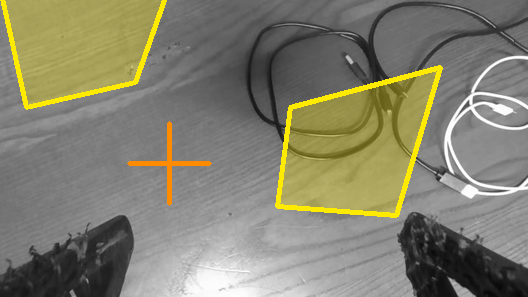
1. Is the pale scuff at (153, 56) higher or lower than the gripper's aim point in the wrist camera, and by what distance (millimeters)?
Up by 37 mm.
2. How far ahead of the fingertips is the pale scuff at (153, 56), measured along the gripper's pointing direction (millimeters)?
~266 mm.
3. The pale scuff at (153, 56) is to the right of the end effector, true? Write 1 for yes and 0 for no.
0
